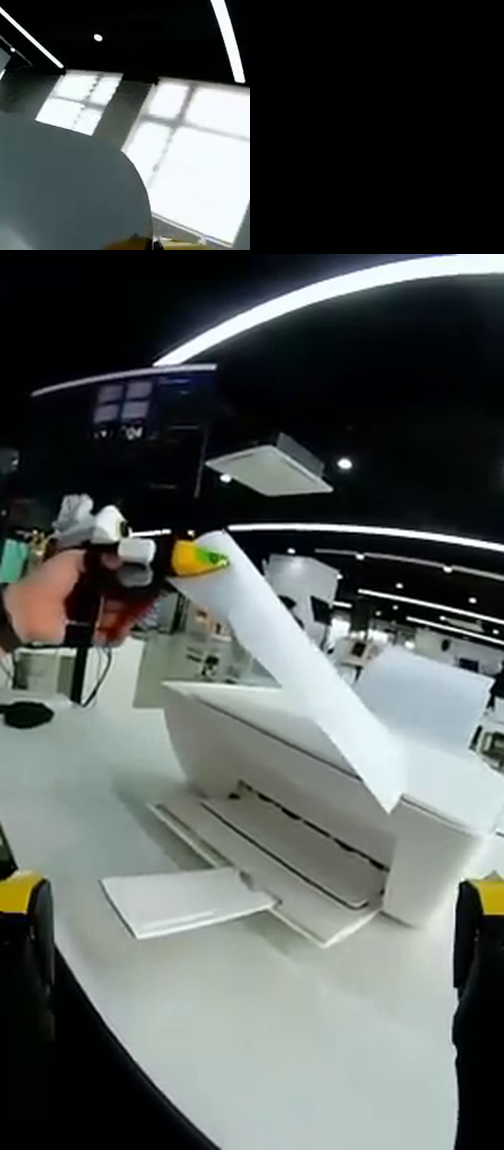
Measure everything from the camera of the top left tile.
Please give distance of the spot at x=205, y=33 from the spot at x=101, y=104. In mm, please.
around 2029 millimetres
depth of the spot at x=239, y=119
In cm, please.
around 259.0 centimetres
